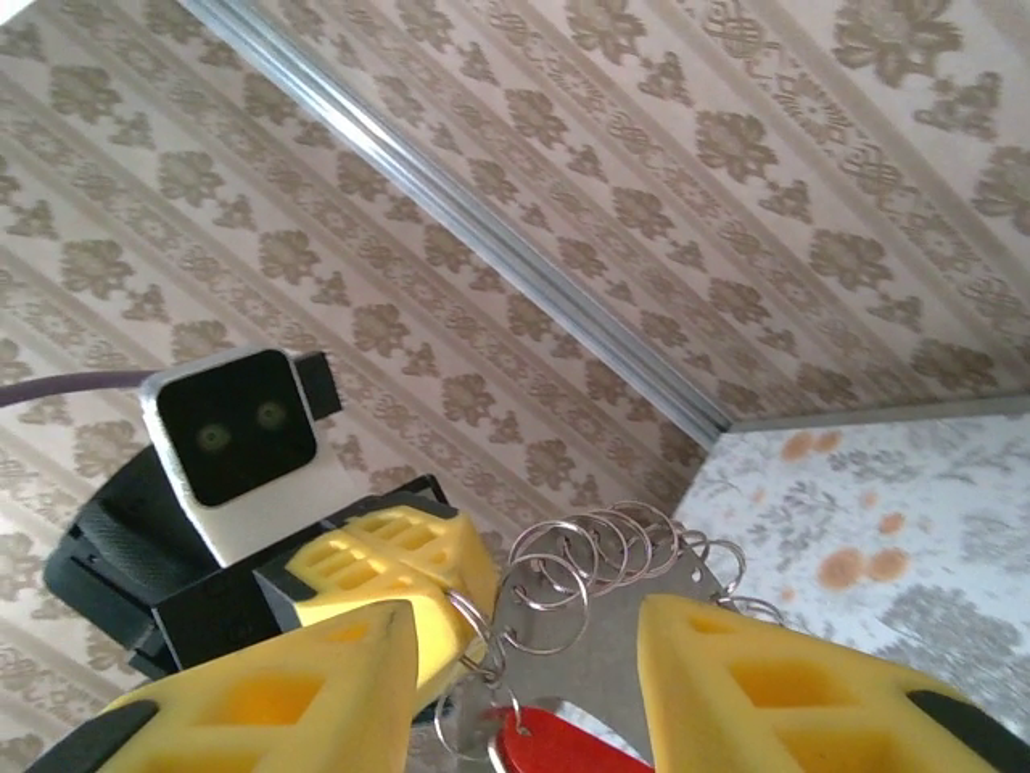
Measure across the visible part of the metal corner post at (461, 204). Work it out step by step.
Physical span ≈ 5.2 cm
Edges: (444, 225), (471, 194)
Span in pixels = √((471 − 444)² + (225 − 194)²) = 41 px
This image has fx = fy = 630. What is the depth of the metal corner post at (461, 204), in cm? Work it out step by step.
Distance from the camera = focal length × physical span / span in pixels = 630 × 5.2 / 41 = 79.9 cm
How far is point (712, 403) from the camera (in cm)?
85.4
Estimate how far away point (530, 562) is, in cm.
15.8
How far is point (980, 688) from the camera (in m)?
0.374
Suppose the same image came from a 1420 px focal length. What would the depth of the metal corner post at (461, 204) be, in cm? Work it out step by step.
Distance from the camera = focal length × physical span / span in pixels = 1420 × 5.2 / 41 = 180.1 cm
